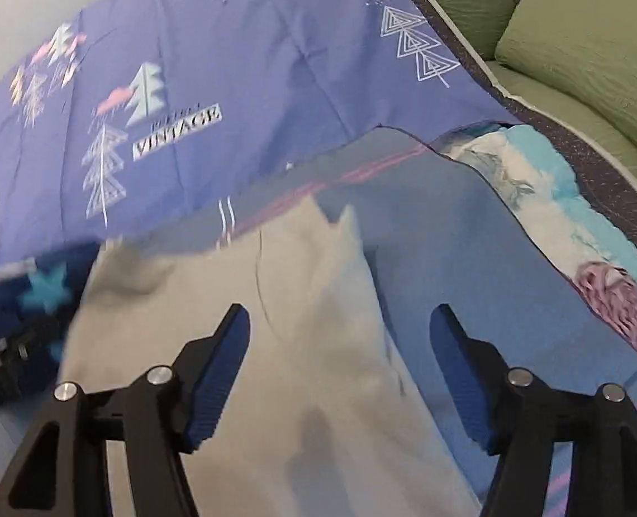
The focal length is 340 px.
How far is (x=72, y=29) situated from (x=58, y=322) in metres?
0.92

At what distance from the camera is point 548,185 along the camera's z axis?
0.862 ft

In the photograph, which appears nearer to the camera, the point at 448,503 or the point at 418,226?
the point at 448,503

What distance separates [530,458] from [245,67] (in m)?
0.63

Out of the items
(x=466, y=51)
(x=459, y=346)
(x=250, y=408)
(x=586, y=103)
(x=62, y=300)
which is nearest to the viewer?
(x=459, y=346)

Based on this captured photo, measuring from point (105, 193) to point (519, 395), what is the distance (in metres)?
0.59

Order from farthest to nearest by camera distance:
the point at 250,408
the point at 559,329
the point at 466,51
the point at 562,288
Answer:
the point at 466,51 > the point at 562,288 > the point at 559,329 > the point at 250,408

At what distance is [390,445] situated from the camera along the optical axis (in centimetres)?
11.6

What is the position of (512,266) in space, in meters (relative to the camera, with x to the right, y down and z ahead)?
(0.132, 0.008, 0.208)

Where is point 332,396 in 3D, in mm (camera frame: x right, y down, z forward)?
(5, 59, 139)

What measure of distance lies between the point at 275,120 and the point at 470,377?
0.48m

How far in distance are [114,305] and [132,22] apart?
2.410ft

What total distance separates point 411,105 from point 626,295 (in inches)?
16.18

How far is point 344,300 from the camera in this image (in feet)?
0.57

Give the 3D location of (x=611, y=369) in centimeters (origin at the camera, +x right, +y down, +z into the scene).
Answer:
(17.2, 7.4, 14.1)

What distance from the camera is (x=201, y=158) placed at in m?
0.48

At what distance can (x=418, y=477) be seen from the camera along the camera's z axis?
0.342ft

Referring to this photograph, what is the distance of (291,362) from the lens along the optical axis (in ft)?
0.51

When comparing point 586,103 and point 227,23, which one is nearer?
point 586,103

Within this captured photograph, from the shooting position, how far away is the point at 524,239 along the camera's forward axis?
0.23 meters

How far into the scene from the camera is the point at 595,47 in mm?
361

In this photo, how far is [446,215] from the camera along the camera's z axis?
247mm
